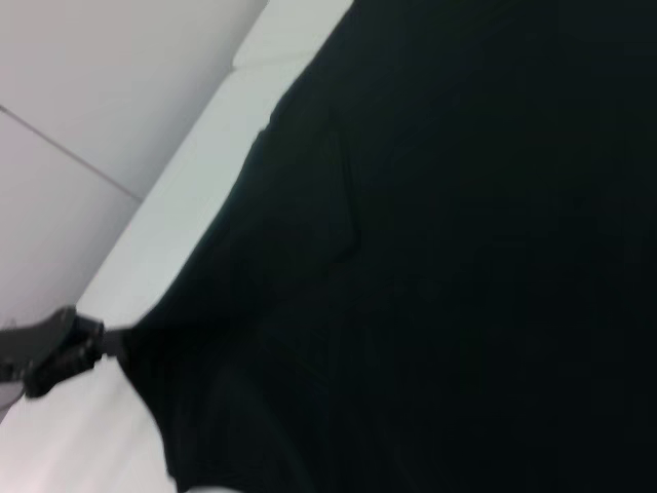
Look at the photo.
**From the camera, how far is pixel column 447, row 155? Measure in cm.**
About 43.1 cm.

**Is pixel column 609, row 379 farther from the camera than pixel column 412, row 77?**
No.

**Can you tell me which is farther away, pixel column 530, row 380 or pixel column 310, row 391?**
That's pixel column 310, row 391.

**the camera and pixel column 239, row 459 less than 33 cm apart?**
No.

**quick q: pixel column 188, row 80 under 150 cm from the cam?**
Yes.

